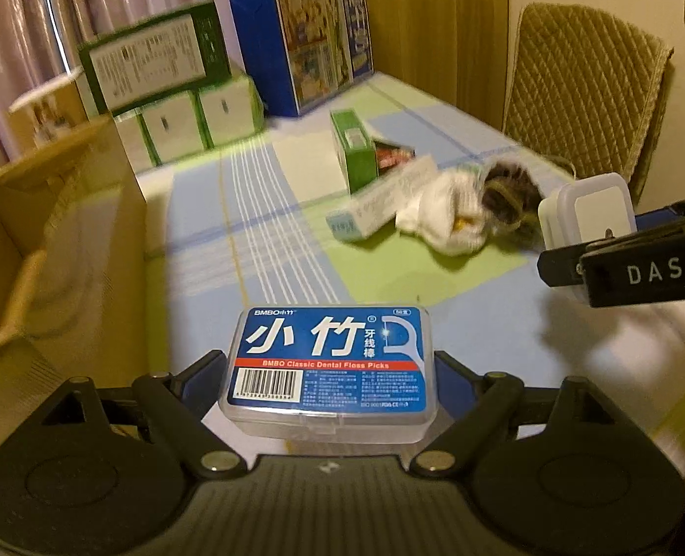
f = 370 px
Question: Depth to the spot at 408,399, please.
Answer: 0.122m

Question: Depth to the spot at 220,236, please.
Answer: 0.348m

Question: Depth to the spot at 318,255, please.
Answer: 0.315m

